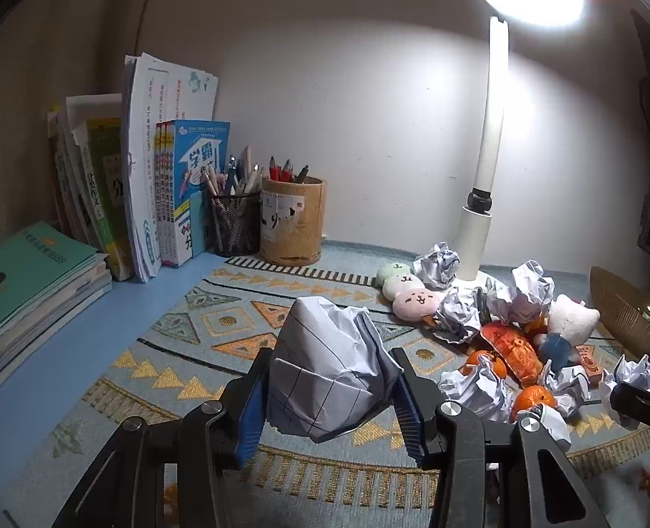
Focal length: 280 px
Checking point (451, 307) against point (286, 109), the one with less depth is point (451, 307).
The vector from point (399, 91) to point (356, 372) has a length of 487 mm.
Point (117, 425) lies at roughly 157 mm from the camera.
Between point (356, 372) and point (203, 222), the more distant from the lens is point (203, 222).
